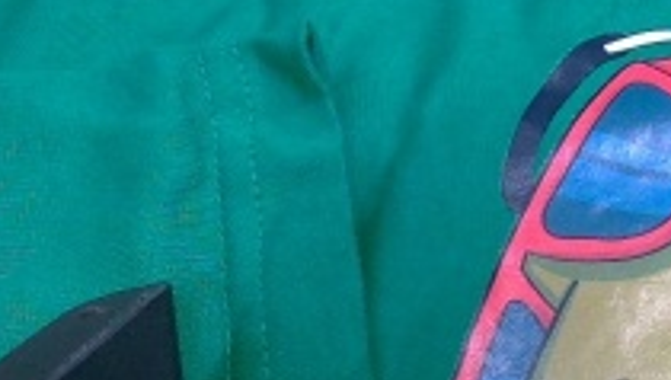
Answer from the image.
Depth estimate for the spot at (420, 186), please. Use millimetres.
99 millimeters
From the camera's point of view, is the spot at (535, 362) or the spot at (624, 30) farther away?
The spot at (624, 30)
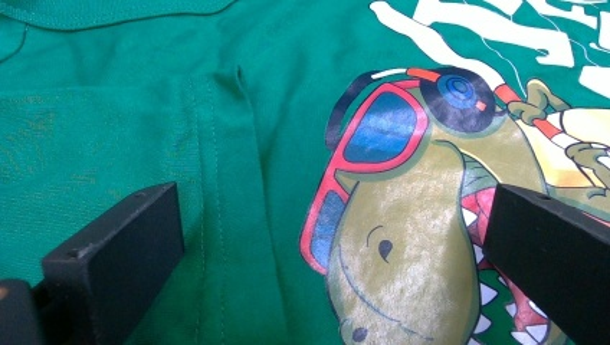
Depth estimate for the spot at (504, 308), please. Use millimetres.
86 millimeters
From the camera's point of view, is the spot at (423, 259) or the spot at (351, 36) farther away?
The spot at (351, 36)
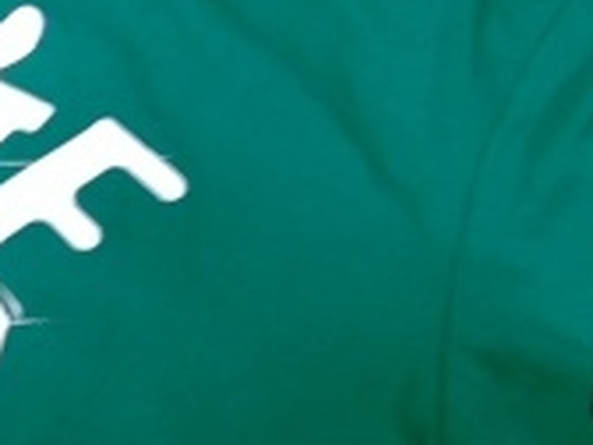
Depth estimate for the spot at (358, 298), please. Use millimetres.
150 millimeters
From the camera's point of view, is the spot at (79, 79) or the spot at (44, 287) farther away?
The spot at (79, 79)
